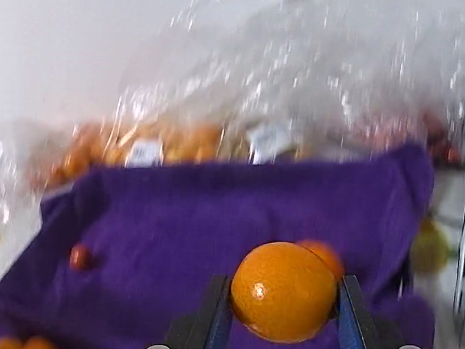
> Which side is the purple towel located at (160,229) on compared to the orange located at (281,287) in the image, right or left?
left
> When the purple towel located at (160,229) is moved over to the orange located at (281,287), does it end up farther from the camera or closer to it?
closer
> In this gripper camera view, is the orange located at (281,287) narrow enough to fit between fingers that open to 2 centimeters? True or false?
false
